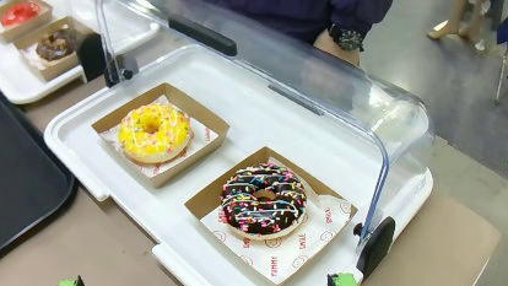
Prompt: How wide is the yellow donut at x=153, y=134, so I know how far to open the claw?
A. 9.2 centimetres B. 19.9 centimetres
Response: A

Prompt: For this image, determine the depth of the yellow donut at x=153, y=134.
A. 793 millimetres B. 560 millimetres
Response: B

